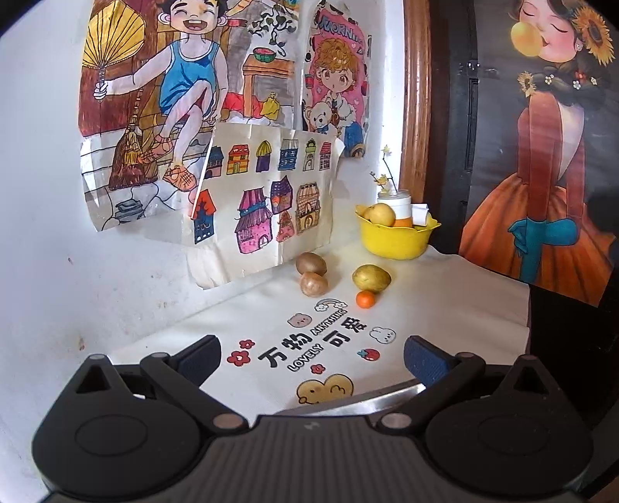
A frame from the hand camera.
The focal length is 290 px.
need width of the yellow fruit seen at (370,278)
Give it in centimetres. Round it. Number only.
6
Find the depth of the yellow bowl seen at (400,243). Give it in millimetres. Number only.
638
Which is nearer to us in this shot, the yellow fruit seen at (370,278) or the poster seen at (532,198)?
yellow fruit
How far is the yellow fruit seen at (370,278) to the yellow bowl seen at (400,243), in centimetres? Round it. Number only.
17
